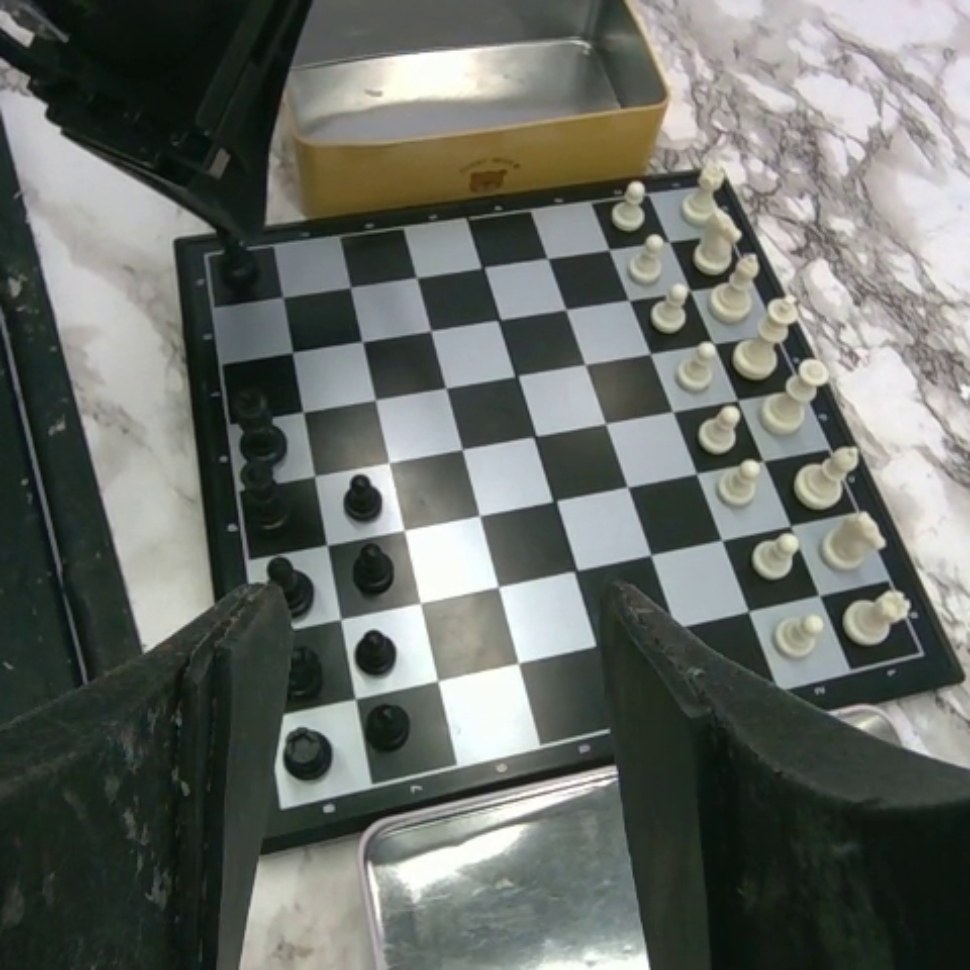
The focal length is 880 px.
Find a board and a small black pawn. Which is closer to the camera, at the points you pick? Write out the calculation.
Board: pixel (445, 344), depth ≈ 39.8 cm
Small black pawn: pixel (374, 651), depth ≈ 32.1 cm
Compare the depths: 32.1 < 39.8
Answer: small black pawn
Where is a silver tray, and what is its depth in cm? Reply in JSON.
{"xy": [415, 69], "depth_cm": 49.3}
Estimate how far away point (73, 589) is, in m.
0.36
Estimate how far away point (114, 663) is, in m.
0.34
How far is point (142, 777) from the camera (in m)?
0.08
